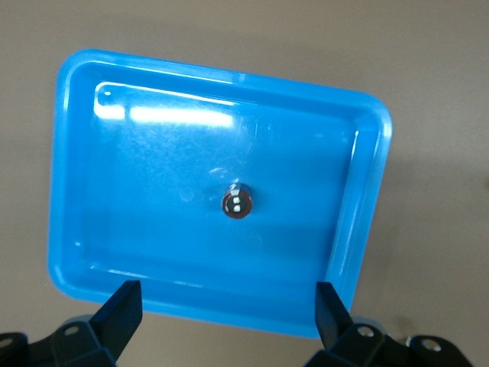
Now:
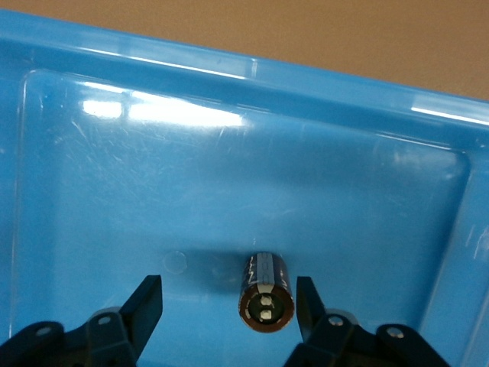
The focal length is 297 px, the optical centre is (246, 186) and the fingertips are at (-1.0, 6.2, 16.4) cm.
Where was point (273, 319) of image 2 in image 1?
[241, 211]
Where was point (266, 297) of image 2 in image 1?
[236, 198]
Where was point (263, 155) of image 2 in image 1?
[238, 126]
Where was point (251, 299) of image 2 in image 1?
[228, 200]
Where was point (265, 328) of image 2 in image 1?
[237, 216]
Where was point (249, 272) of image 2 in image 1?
[228, 190]
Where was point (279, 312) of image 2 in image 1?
[244, 206]
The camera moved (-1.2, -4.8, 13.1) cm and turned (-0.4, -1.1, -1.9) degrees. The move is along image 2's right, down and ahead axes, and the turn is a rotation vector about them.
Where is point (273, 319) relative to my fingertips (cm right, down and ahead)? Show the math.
Same point in image 1: (241, 211)
Lens distortion: small
With the camera's turn undone = (241, 211) rotated by (0.4, 1.1, 1.9) degrees = (246, 209)
Parallax in y = 209 - 319 = -110 px
Pixels from centre = 209 - 186 = 23 px
Depth = (focal length * move down - pixels from centre * move ahead) / parallax = (297 * (-4.8) - 23 * 13.1) / (-110) = (-1425.6 - 301.3) / (-110) = -1726.9 / (-110) = 15.7 cm
Right of the camera = (x - centre x) * depth / focal length = (273 - 246) * 15.7 / 297 = 1.4 cm
Down from the camera = (y - centre y) * depth / focal length = (319 - 186) * 15.7 / 297 = 7.0 cm
Offset = (right, down, depth) - fingertips = (1.4, 7.0, 15.7) - (-1.0, 6.2, 16.4) = (2.4, 0.8, -0.7) cm
Between the fingers? maybe
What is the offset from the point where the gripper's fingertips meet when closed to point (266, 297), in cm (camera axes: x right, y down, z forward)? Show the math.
Same point in image 1: (236, 198)
Lens distortion: small
With the camera's turn undone = (236, 198) rotated by (0.4, 1.1, 1.9) degrees = (241, 196)
Parallax in y = 196 - 297 = -101 px
Pixels from centre = 196 - 186 = 10 px
Depth = (focal length * move down - pixels from centre * move ahead) / parallax = (297 * (-4.8) - 10 * 13.1) / (-101) = (-1425.6 - 131) / (-101) = -1556.6 / (-101) = 15.4 cm
Right of the camera = (x - centre x) * depth / focal length = (266 - 246) * 15.4 / 297 = 1.0 cm
Down from the camera = (y - centre y) * depth / focal length = (297 - 186) * 15.4 / 297 = 5.8 cm
Offset = (right, down, depth) - fingertips = (1.0, 5.8, 15.4) - (-1.0, 6.2, 16.4) = (2.0, -0.4, -1.0) cm
Between the fingers? maybe
